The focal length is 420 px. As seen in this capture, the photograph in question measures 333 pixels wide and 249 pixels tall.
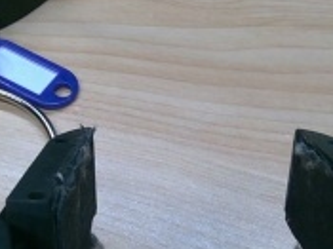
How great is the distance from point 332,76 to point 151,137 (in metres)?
0.085

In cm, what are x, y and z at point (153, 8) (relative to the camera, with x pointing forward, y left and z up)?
(20.7, 0.7, 5.7)

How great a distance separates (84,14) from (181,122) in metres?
0.080

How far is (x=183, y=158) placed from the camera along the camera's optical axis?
0.152 metres

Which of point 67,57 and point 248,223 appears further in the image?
point 67,57

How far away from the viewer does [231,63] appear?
184 mm

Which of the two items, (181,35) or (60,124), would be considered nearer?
(60,124)

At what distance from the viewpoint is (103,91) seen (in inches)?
6.72

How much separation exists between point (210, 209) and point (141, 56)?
0.261 ft

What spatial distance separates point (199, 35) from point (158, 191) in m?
0.085

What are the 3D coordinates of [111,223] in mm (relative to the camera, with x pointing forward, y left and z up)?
(134, 18, -33)

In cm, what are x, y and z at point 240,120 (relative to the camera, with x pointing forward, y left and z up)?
(16.4, -2.9, 0.1)

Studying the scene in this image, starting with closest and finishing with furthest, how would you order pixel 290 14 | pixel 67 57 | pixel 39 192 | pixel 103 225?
pixel 39 192 < pixel 103 225 < pixel 67 57 < pixel 290 14

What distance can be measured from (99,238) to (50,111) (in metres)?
0.059

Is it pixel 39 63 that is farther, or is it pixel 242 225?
pixel 39 63

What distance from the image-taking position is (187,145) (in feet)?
0.510

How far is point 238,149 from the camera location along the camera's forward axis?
155 millimetres

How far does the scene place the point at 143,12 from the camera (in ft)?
0.671

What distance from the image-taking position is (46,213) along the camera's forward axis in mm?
69

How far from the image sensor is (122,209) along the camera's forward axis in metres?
0.137

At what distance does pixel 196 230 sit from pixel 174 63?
0.258 ft

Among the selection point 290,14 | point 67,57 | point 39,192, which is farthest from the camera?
point 290,14

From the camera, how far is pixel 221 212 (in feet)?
0.455
